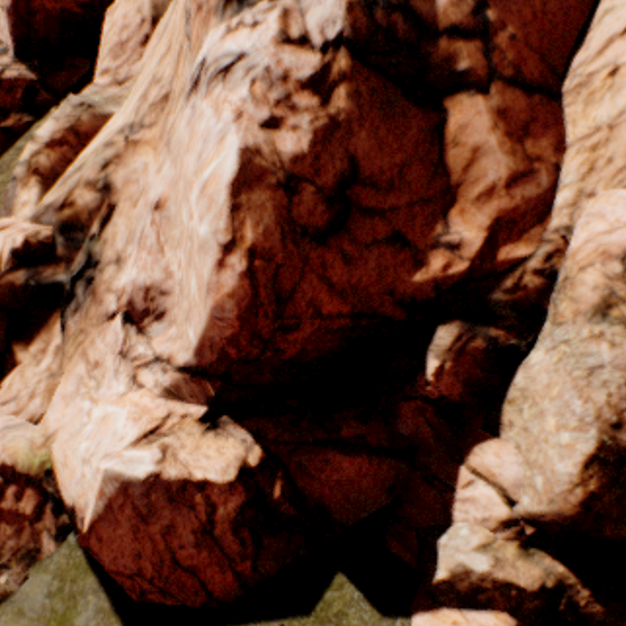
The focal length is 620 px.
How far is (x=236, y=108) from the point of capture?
36.9ft

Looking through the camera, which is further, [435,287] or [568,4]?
[568,4]

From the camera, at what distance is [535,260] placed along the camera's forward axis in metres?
11.0

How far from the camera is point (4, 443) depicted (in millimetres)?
15255

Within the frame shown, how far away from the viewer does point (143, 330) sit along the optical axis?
578 inches

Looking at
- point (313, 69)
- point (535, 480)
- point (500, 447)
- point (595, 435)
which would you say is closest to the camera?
point (595, 435)

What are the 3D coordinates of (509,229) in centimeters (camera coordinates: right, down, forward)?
(325, -134, 1120)

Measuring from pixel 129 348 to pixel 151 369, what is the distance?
1.10 m

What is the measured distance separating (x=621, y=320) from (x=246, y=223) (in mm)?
5797

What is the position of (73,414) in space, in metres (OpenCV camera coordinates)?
(-6.12, 2.61, 15.07)

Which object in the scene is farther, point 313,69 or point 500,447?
point 313,69

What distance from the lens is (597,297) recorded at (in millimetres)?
9951

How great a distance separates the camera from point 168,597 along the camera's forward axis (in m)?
12.2

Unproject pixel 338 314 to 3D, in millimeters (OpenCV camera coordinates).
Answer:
(387, 89, 11103)

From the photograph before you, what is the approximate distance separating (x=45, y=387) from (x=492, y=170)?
1276 cm

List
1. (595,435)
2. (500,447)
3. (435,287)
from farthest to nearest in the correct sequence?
(435,287)
(500,447)
(595,435)

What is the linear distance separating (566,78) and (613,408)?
245 inches

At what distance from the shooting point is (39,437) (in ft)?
50.4

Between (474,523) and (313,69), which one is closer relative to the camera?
(474,523)

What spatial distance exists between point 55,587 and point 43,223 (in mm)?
10668

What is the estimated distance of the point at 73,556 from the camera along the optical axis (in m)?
14.1

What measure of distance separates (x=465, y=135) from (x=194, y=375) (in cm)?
682

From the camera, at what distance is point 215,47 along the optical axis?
43.5 feet
